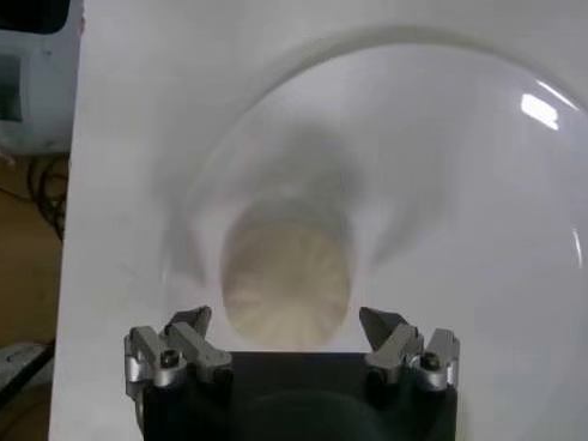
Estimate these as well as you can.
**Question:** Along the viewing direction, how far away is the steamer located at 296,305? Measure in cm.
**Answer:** not in frame

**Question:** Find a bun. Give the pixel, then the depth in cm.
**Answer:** 285,275, 25.0 centimetres

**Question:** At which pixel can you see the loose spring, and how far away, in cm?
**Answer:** loose spring not found

